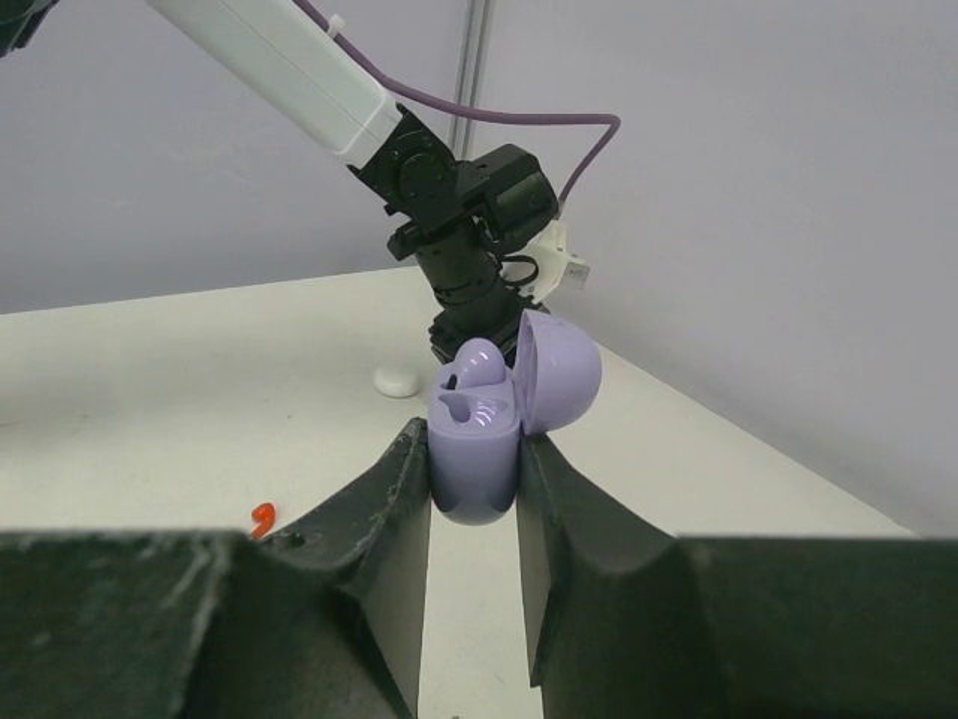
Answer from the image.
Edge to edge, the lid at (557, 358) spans 2.0 centimeters.
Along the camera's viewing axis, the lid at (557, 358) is 12.2 centimeters out.
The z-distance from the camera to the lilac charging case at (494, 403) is 13.0 centimeters.
